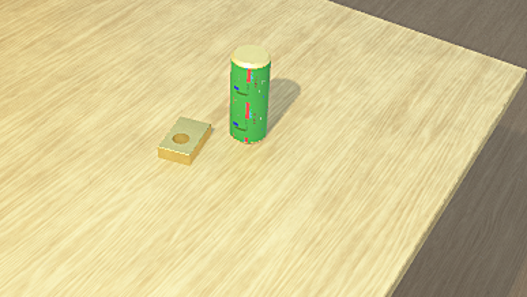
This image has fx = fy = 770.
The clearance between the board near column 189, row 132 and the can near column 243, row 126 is 1 in.
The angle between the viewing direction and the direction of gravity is 50°.
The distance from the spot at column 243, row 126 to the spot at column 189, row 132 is 3 in.
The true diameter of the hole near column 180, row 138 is 1 in.
